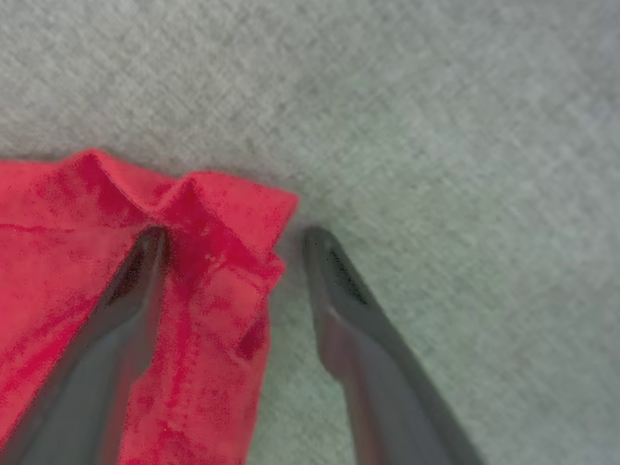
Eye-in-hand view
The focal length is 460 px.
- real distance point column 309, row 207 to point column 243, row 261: 0.02 m.
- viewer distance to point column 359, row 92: 0.09 m.
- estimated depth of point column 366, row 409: 0.07 m.
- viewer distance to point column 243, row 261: 0.09 m.
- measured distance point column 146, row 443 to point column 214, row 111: 0.08 m.
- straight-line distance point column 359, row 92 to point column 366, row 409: 0.05 m.
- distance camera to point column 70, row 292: 0.09 m.
